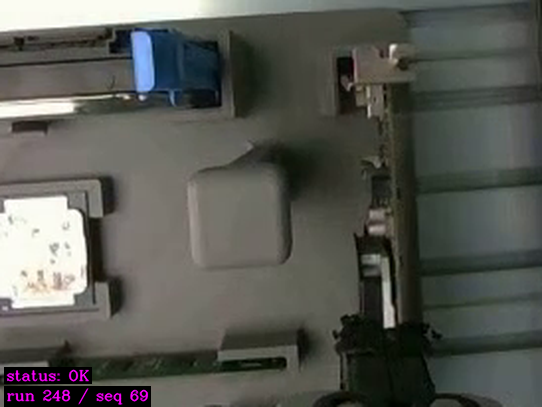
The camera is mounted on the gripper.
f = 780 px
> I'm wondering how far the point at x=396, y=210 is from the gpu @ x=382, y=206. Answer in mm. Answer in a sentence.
The distance is about 11 mm.
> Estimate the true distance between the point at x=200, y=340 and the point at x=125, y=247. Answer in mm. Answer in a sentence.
I'd say 57 mm.
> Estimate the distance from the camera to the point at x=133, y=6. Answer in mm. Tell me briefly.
Roughly 370 mm from the viewpoint.
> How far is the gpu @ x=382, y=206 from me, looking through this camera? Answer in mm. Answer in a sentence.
That's 299 mm.
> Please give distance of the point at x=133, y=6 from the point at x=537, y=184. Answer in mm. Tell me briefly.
Best guess: 210 mm.
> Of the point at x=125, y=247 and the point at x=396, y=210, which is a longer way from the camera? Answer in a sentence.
The point at x=125, y=247 is the more distant one.
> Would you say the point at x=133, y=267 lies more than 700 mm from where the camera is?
no
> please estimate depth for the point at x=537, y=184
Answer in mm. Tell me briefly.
Estimated at 364 mm.
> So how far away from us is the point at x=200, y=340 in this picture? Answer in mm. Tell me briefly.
382 mm.
